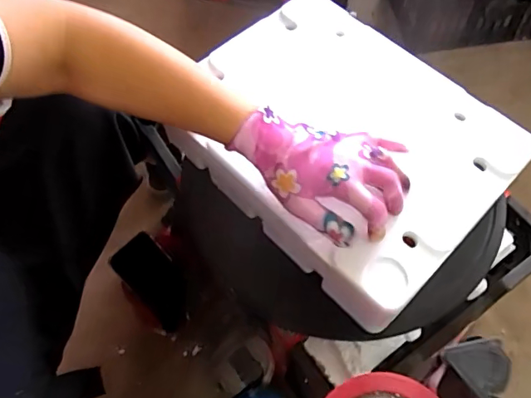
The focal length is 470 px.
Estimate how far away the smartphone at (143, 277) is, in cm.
74.1
